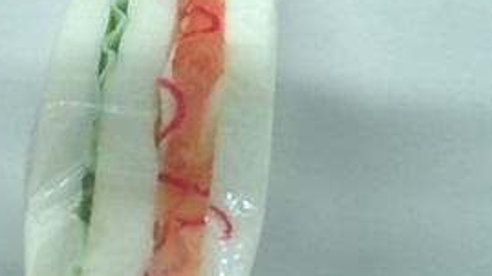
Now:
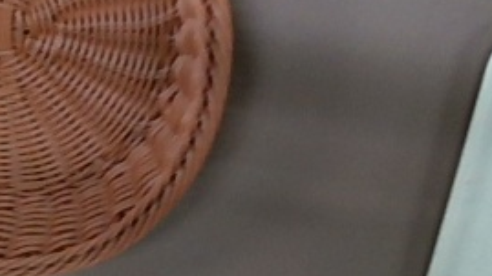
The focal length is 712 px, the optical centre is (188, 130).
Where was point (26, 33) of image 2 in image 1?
out of view
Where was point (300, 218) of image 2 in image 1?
out of view
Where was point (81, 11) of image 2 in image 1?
out of view
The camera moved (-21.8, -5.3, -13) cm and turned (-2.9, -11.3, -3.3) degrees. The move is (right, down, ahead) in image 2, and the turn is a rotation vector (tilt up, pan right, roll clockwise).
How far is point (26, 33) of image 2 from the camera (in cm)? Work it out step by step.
Match in image 1: out of view, so can't triangulate
Estimated depth ≈ 42.7 cm
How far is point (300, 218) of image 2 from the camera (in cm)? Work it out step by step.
Match in image 1: out of view, so can't triangulate
Estimated depth ≈ 43.6 cm
